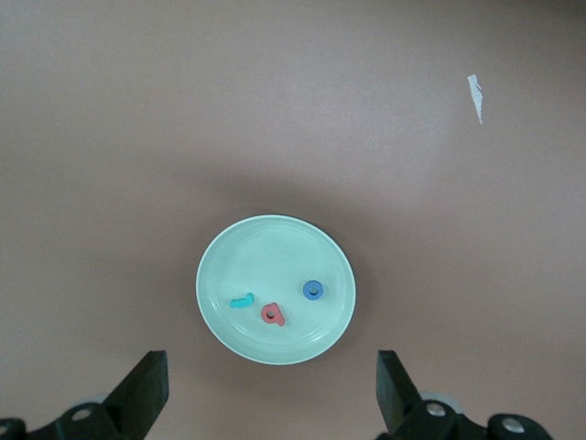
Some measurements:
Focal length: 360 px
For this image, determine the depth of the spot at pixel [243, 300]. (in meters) Approximately 0.460m.
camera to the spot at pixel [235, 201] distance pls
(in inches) Looks like 17.4in.
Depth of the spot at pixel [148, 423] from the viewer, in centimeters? It's roughly 13.1cm from the lens.
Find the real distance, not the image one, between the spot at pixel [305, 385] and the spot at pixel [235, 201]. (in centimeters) About 27.3cm, straight-line.
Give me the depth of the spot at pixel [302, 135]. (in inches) Roughly 16.5in from the viewpoint.
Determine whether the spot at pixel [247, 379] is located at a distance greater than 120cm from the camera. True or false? false
